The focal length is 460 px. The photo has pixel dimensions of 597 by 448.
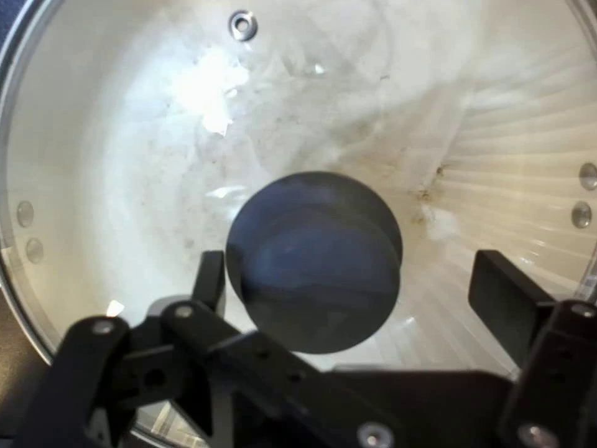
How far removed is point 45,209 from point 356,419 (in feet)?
0.641

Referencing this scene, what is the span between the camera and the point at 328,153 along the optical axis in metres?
0.252

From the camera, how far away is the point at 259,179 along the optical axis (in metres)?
0.255

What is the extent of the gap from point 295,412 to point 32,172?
7.19 inches

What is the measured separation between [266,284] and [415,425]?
0.081 metres

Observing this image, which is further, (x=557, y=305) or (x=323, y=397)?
(x=557, y=305)

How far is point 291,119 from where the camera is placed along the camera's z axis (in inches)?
9.70

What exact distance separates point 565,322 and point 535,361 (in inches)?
1.13

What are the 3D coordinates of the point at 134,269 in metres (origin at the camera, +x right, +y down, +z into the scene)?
(-0.094, 0.026, 0.254)

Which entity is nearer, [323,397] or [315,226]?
[323,397]

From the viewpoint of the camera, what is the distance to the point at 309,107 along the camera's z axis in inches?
9.64

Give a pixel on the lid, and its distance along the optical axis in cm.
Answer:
(308, 147), 25.1 cm

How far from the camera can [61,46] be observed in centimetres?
18.4

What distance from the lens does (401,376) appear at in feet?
0.317

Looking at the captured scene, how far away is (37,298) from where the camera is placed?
0.207 metres

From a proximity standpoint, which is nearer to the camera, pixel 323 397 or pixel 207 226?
pixel 323 397

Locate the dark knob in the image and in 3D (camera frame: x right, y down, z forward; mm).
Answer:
(314, 261), at (5, 13, 154)

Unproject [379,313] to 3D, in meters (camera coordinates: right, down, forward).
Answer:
(0.028, 0.031, 0.159)

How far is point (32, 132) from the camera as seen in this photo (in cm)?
19.2
